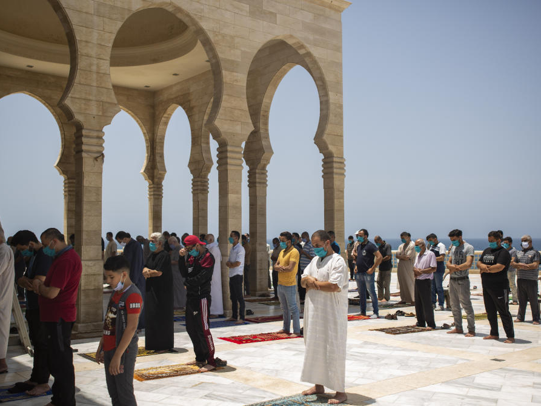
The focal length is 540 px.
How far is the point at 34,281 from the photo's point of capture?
213 inches

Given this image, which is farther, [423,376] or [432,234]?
[432,234]

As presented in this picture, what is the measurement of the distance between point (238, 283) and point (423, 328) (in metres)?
3.54

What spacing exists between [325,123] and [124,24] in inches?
243

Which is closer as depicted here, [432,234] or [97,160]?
[97,160]

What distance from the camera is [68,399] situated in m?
4.80

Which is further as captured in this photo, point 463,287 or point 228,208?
point 228,208

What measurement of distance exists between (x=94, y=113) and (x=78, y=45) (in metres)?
1.18

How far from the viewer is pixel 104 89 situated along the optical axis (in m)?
9.56

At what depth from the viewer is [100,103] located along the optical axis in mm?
9503

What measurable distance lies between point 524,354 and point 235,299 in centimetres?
513

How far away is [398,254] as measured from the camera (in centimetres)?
1286

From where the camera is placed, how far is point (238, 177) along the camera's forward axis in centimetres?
1176

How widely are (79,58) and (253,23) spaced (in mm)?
4108

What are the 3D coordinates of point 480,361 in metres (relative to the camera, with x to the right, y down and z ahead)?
(2.78, 2.10, 7.16)

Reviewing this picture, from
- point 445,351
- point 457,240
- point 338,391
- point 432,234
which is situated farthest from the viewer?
point 432,234

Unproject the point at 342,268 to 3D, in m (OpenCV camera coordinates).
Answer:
(0.73, 0.66, 5.44)

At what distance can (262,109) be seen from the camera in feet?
50.9

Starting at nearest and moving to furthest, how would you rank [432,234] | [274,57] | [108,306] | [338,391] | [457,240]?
[108,306]
[338,391]
[457,240]
[432,234]
[274,57]

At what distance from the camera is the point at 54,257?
5039 mm

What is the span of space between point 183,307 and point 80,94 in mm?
5422

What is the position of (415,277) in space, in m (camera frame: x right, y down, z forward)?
(2.63, 1.34, 9.74)

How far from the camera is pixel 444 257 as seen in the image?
37.1ft
